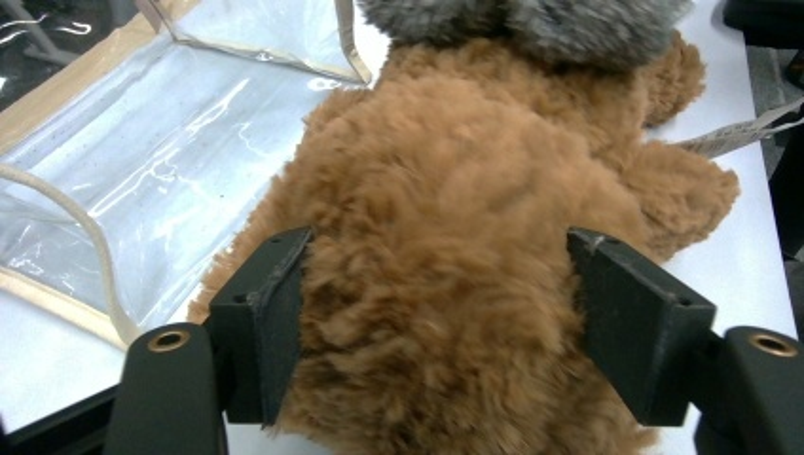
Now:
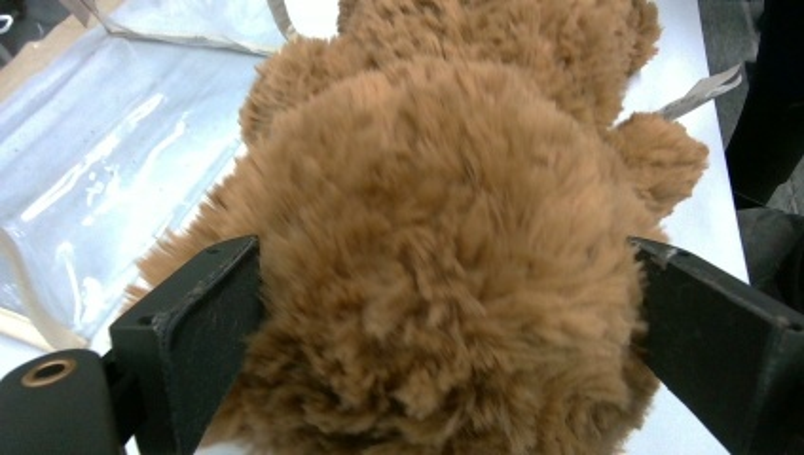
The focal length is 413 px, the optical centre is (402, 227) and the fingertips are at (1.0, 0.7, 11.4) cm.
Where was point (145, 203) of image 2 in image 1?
[206, 209]
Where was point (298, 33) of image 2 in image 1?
[359, 57]
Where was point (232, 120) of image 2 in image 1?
[290, 135]
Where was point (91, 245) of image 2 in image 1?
[154, 246]
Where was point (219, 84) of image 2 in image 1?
[279, 99]
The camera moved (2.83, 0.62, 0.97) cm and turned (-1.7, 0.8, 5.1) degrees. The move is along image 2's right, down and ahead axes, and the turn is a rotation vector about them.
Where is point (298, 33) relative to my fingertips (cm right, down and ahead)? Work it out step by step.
Same point in image 1: (359, 57)
Lens distortion: small
Corrected for the turn = (359, 57) rotated by (1.7, -0.8, -5.1) degrees = (337, 47)
Parallax in x = 337 - 298 = 39 px
Pixels from centre = 337 - 402 = -65 px
Depth = (focal length · move right - pixels from centre · move ahead) / parallax = (413 · 2.83 - (-65) · 0.97) / 39 = (1168.79 - (-63.05)) / 39 = 1231.84 / 39 = 31.6 cm
Right of the camera ≈ -8.0 cm
Down from the camera ≈ -15.0 cm
From the fingertips = (right, down, depth) - fingertips = (-8.0, -15.0, 31.6) - (1.0, 0.7, 11.4) = (-9.0, -15.7, 20.2) cm
Between the fingers? no
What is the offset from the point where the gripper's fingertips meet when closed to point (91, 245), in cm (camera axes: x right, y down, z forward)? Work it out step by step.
Same point in image 1: (154, 246)
Lens distortion: small
Corrected for the turn = (154, 246) rotated by (1.7, -0.8, -5.1) degrees = (149, 256)
Parallax in x = 149 - 91 = 58 px
Pixels from centre = 149 - 402 = -253 px
Depth = (focal length · move right - pixels from centre · move ahead) / parallax = (413 · 2.83 - (-253) · 0.97) / 58 = (1168.79 - (-245.41)) / 58 = 1414.2 / 58 = 24.4 cm
Right of the camera ≈ -18.5 cm
Down from the camera ≈ 1.1 cm
From the fingertips = (right, down, depth) - fingertips = (-18.5, 1.1, 24.4) - (1.0, 0.7, 11.4) = (-19.5, 0.4, 13.0) cm
Between the fingers? no
